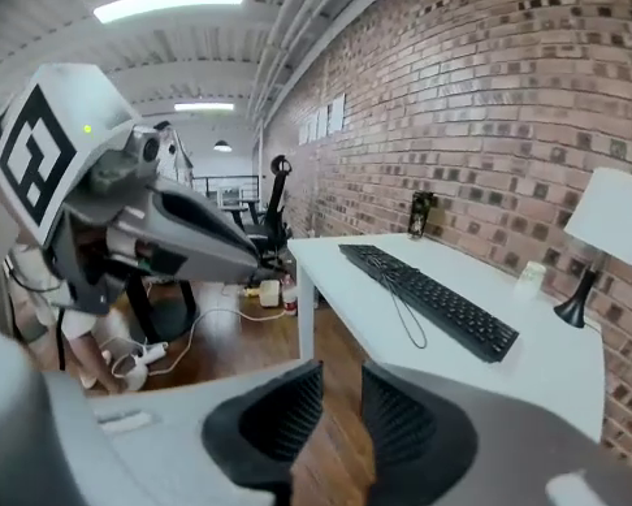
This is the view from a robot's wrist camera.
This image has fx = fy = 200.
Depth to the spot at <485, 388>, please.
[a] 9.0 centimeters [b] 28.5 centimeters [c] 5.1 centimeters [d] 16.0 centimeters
[d]
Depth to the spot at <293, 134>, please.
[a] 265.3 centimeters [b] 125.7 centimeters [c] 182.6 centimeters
[a]
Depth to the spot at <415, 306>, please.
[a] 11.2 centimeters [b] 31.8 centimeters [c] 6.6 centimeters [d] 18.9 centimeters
[b]
